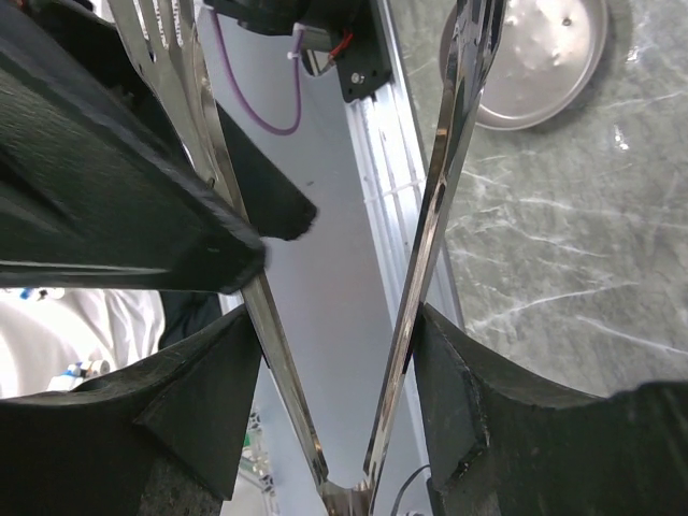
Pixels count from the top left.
<question>What distance is pixel column 343, row 383 from the camera at? Answer in centimetres.</question>
<answer>Approximately 55.5 centimeters</answer>
<question>Which is farther away in this picture, pixel column 498, row 304 or the grey tin seen at column 542, row 65?</question>
<answer>Pixel column 498, row 304</answer>
<question>Based on this photo, what's the distance between pixel column 252, row 380 and the grey tin seen at column 542, row 65? Answer in centimetres.</question>
<answer>Approximately 29.7 centimeters</answer>
<question>What is the depth separation between pixel column 55, row 163 and pixel column 603, row 211, the farther of the two? Answer in centimetres.</question>
<answer>Approximately 21.1 centimeters</answer>
<question>I need to know which is nearer the camera, pixel column 225, row 197 or pixel column 622, row 155.</question>
<answer>Pixel column 225, row 197</answer>
